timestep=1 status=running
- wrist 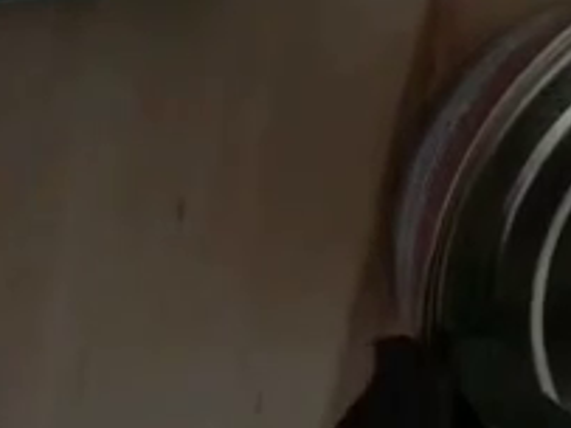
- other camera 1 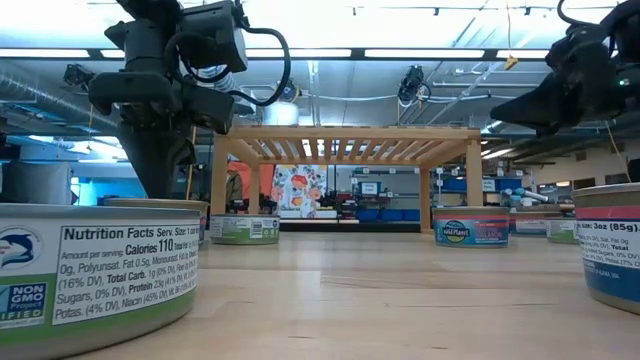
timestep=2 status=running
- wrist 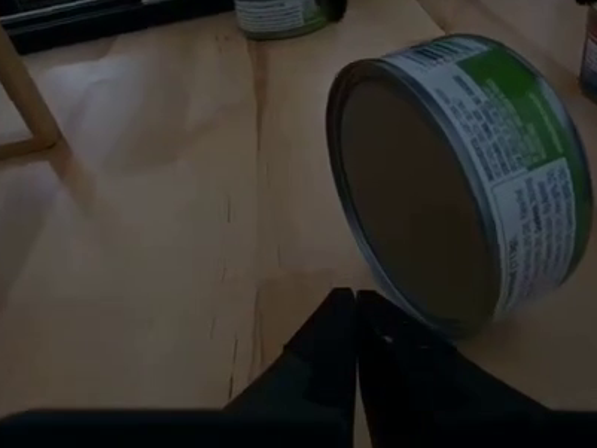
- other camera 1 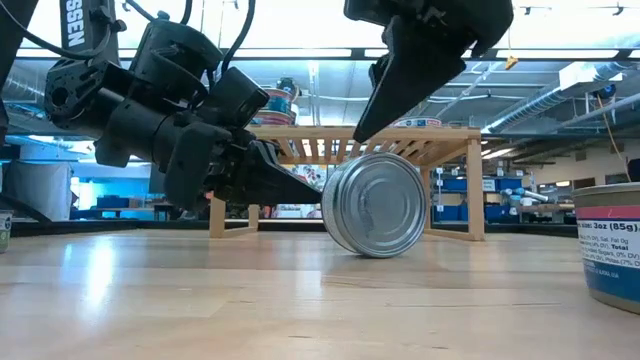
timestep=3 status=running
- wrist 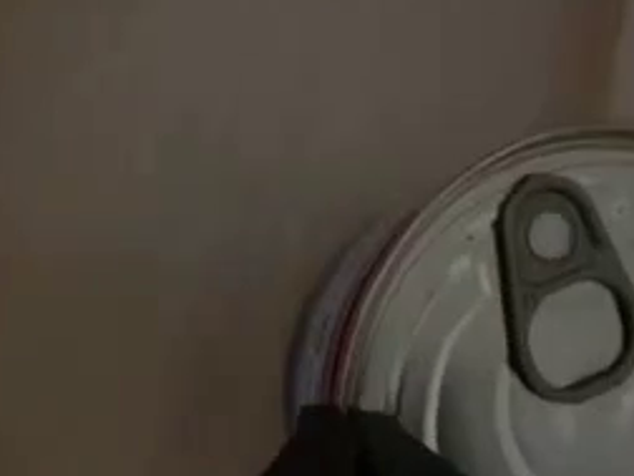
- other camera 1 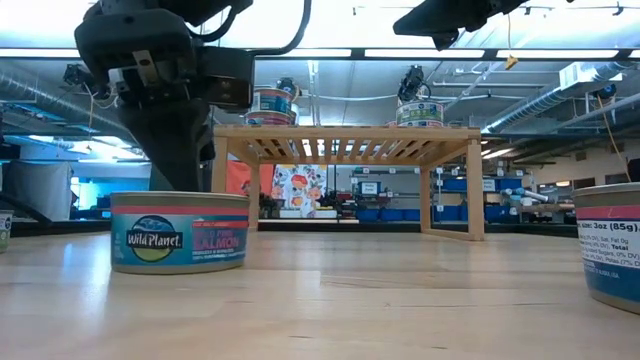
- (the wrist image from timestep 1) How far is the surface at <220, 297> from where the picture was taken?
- 0.140 metres
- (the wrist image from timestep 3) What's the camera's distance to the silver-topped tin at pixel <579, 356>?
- 0.128 metres
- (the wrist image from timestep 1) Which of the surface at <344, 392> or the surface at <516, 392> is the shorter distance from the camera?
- the surface at <516, 392>
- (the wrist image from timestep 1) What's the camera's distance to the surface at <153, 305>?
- 0.140 metres
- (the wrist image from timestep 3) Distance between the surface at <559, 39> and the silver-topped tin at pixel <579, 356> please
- 0.066 metres
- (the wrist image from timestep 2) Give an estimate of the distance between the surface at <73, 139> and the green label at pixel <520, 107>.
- 0.289 metres
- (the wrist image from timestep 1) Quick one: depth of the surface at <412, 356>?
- 0.099 metres
